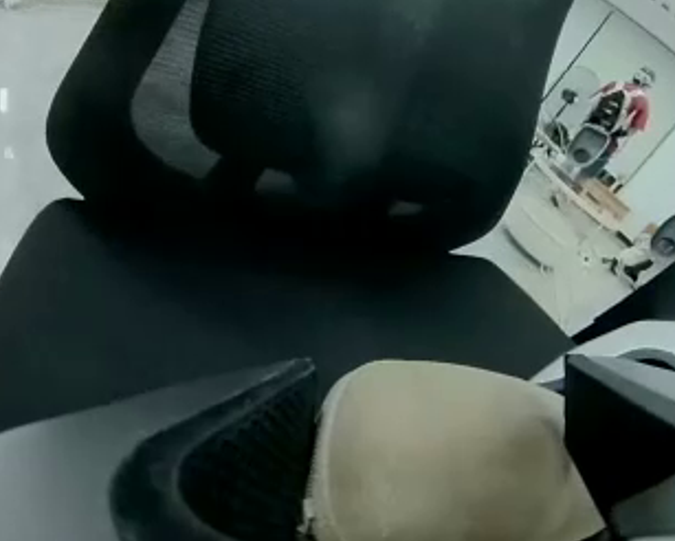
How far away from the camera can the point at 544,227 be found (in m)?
1.432

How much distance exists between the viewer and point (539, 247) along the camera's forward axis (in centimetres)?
148.4

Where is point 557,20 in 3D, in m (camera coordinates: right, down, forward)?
(0.276, -0.329, 0.291)

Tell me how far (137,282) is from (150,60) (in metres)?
0.147

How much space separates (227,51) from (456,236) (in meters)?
0.319

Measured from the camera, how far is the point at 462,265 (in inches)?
15.02

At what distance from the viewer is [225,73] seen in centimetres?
21.9

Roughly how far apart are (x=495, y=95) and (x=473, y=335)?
0.861 ft

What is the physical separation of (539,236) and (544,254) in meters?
0.101

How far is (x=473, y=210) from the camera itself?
0.370 metres

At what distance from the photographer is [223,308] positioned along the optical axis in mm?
235

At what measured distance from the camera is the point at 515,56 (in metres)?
0.291

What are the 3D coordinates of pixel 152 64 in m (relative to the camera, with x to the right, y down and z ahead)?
(-0.137, -0.132, 0.202)

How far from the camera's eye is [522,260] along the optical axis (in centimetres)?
153.5

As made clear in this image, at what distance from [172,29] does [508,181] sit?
1.224 feet

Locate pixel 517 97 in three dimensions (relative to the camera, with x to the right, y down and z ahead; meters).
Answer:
(0.204, -0.201, 0.312)

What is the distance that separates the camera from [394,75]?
0.263 metres

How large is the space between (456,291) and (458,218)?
9.4 centimetres
